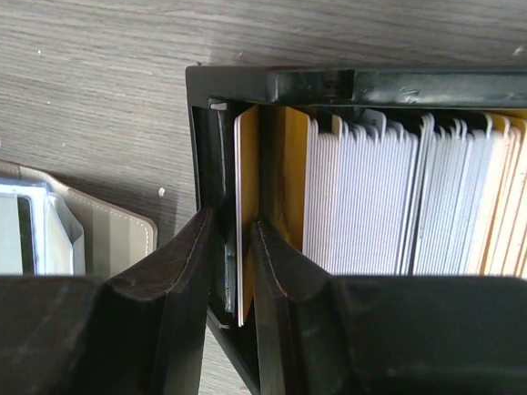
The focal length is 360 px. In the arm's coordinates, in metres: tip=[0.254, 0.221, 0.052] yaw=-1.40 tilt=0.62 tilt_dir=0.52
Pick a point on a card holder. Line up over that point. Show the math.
Card holder: pixel (119, 236)
Where the gripper would land: (230, 219)
Gap right in the picture ~ -0.076 m
Gap up in the picture ~ -0.035 m
Picture right, in the arm's axes = (cos(yaw), sin(yaw)) = (cos(-1.40), sin(-1.40)) = (0.170, -0.985)
Picture up, in the arm's axes = (-sin(yaw), cos(yaw)) = (0.985, 0.170)
Move = gap right * picture right + gap up * picture up = -0.076 * (0.170, -0.985) + (-0.035) * (0.985, 0.170) = (-0.047, 0.069) m
New position = tip + move = (0.254, 0.221) + (-0.047, 0.069) = (0.207, 0.290) m
Distance to move = sqrt((-0.047)**2 + 0.069**2) = 0.083 m
Already lined up (within 0.02 m)? 0.083 >= 0.02, so no
